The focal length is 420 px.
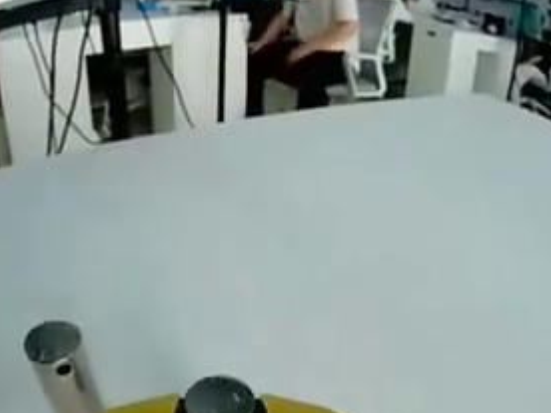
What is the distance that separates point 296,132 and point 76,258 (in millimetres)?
298

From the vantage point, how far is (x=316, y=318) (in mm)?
228

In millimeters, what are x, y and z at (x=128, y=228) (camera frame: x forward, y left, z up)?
(287, 103, -16)

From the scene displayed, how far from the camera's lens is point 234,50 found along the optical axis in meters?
1.949

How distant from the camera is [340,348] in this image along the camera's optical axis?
0.210m

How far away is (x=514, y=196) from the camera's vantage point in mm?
388

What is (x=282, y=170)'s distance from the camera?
1.274 feet

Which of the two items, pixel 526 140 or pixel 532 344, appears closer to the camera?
pixel 532 344

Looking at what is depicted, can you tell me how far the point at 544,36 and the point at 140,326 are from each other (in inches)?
155.79

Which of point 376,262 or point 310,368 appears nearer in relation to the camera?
point 310,368

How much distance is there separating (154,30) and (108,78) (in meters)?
1.256

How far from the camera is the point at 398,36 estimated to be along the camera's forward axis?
10.692 feet

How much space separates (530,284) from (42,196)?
0.388 m

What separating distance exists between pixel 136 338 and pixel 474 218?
28.7cm

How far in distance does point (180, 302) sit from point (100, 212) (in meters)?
0.119

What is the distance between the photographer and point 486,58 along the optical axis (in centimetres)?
323.3

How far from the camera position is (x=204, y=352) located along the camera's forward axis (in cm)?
19.9

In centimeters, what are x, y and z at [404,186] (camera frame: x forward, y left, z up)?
(38.2, -12.0, 1.8)

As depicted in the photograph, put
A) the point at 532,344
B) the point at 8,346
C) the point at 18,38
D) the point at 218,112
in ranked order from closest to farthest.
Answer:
1. the point at 8,346
2. the point at 532,344
3. the point at 18,38
4. the point at 218,112

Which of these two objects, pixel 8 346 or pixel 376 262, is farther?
pixel 376 262

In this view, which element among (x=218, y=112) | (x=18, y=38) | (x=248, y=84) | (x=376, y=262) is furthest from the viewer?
(x=248, y=84)

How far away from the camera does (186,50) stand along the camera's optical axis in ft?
6.069

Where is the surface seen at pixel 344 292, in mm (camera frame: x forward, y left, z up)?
(249, -42, -51)
